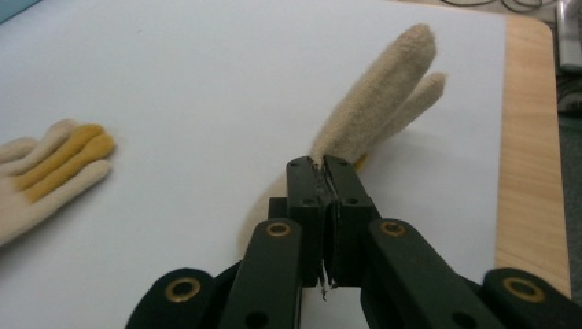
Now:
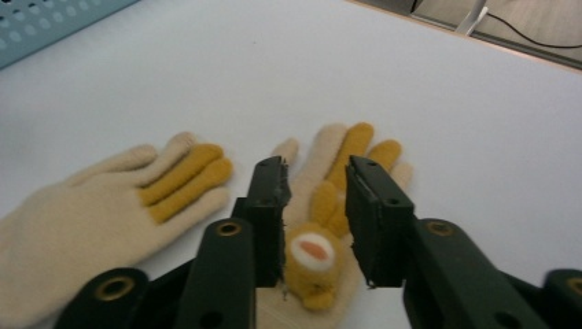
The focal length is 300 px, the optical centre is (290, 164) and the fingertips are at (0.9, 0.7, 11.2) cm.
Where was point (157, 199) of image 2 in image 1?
[32, 182]
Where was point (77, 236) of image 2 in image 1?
out of view
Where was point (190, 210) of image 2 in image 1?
[66, 184]
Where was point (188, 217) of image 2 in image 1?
[65, 190]
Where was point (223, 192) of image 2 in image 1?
[103, 164]
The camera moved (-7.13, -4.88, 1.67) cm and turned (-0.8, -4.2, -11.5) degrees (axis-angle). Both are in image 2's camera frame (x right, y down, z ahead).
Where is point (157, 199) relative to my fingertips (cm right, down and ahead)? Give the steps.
Same point in image 1: (32, 182)
Lens distortion: small
Corrected for the turn = (32, 182) rotated by (0.8, 4.2, 11.5) degrees = (70, 130)
Parallax in x = 70 - 157 = -87 px
Pixels from centre = 70 - 290 = -220 px
Depth = (focal length * move right - pixels from centre * move ahead) / parallax = (300 * (-7.13) - (-220) * 1.67) / (-87) = (-2139 - (-367.4)) / (-87) = -1771.6 / (-87) = 20.4 cm
Right of the camera = (x - centre x) * depth / focal length = (157 - 290) * 20.4 / 300 = -9.0 cm
Down from the camera = (y - centre y) * depth / focal length = (199 - 164) * 20.4 / 300 = 2.4 cm
Offset = (right, down, depth) - fingertips = (-9.0, 2.4, 20.4) - (0.9, 0.7, 11.2) = (-9.9, 1.7, 9.2) cm
Between the fingers? no
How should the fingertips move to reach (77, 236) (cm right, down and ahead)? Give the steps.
Same point in image 1: out of view, so can't triangulate
Depth ~ 17.3 cm
Right of the camera = (x - centre x) * depth / focal length = (77 - 290) * 17.3 / 300 = -12.3 cm
Down from the camera = (y - centre y) * depth / focal length = (236 - 164) * 17.3 / 300 = 4.2 cm
Offset = (right, down, depth) - fingertips = (-12.3, 4.2, 17.3) - (0.9, 0.7, 11.2) = (-13.2, 3.5, 6.1) cm
Between the fingers? no
